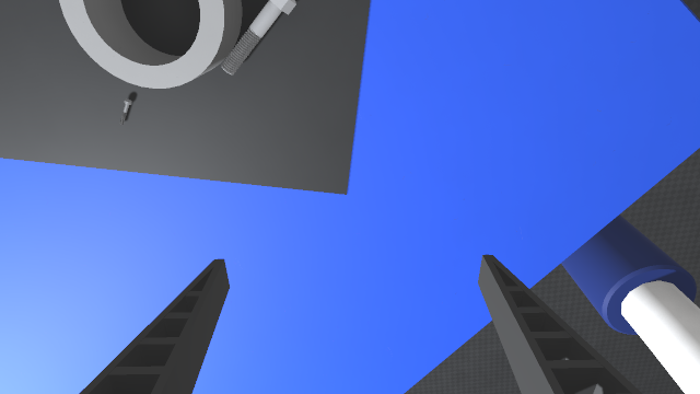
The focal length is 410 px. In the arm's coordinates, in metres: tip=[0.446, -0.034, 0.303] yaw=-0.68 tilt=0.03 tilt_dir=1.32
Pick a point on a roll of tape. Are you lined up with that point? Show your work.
Roll of tape: pixel (139, 57)
Where the gripper would land: (354, 103)
Error right in the picture ≈ -0.155 m
Error up in the picture ≈ 0.043 m
Picture right, in the arm's axes = (cos(yaw), sin(yaw)) = (cos(-0.68), sin(-0.68)) = (0.778, -0.629)
Picture up, in the arm's axes = (-sin(yaw), cos(yaw)) = (0.629, 0.778)
Move = error right · picture right + error up · picture up = -0.155 · (0.778, -0.629) + 0.043 · (0.629, 0.778) = (-0.094, 0.131) m
Target = tip + move = (0.446, -0.034) + (-0.094, 0.131) = (0.352, 0.097) m
Length of the move = √((-0.094)² + 0.131²) = 0.161 m
Lined up (within 0.02 m)? 0.161 ≥ 0.02, so no
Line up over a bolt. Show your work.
Bolt: pixel (256, 33)
Where the gripper would land: (354, 103)
Error right in the picture ≈ -0.073 m
Error up in the picture ≈ 0.057 m
Picture right, in the arm's axes = (cos(yaw), sin(yaw)) = (cos(-0.68), sin(-0.68)) = (0.778, -0.629)
Picture up, in the arm's axes = (-sin(yaw), cos(yaw)) = (0.629, 0.778)
Move = error right · picture right + error up · picture up = -0.073 · (0.778, -0.629) + 0.057 · (0.629, 0.778) = (-0.021, 0.090) m
Target = tip + move = (0.446, -0.034) + (-0.021, 0.090) = (0.425, 0.056) m
Length of the move = √((-0.021)² + 0.090²) = 0.092 m
Lined up before the move (within 0.02 m)? 0.092 ≥ 0.02, so no
